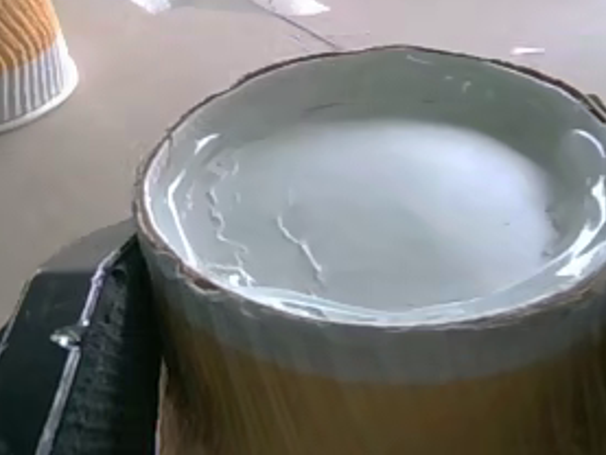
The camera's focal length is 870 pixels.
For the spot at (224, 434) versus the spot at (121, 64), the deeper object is the spot at (121, 64).
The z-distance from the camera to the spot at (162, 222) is 8.8 cm.
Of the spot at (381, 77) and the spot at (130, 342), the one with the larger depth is the spot at (381, 77).
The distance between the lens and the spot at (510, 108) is 10.1 cm.
